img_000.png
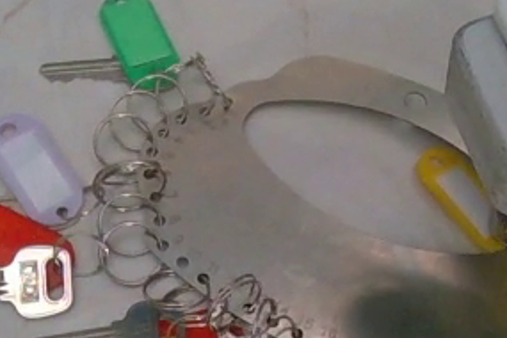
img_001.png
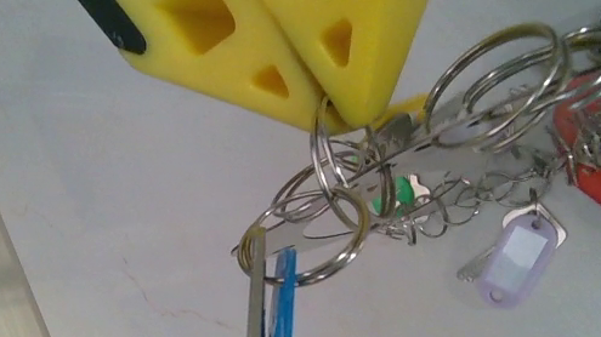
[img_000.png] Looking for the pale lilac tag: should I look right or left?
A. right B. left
B
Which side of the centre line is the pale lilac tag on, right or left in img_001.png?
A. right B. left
A
